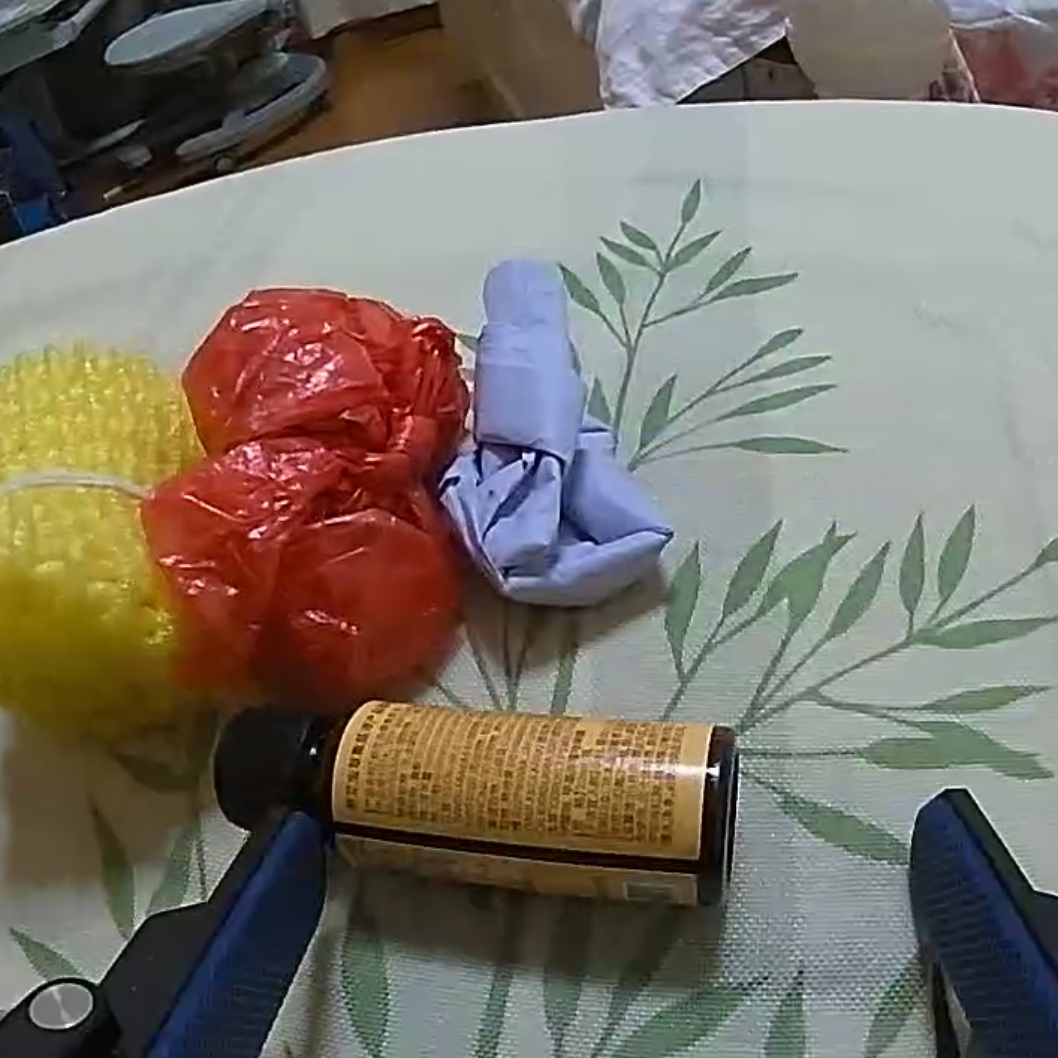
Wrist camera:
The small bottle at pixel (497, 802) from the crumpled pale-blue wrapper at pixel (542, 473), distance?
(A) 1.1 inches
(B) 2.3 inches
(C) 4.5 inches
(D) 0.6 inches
B

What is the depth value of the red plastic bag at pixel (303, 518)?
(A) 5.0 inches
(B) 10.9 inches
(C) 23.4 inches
A

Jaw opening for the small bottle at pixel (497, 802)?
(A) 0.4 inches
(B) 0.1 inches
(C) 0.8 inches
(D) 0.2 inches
C

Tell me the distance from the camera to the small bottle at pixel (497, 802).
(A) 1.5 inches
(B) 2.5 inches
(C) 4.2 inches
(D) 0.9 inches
C

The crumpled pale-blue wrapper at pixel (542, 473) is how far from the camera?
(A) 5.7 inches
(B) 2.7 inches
A

